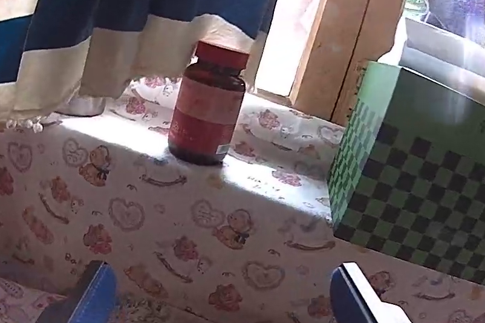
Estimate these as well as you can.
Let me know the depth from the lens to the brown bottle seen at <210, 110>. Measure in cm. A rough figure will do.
That's 31 centimeters.

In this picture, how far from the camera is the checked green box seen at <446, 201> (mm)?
Maybe 236 millimeters.

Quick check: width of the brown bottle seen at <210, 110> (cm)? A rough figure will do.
About 5 centimeters, judging by the image.

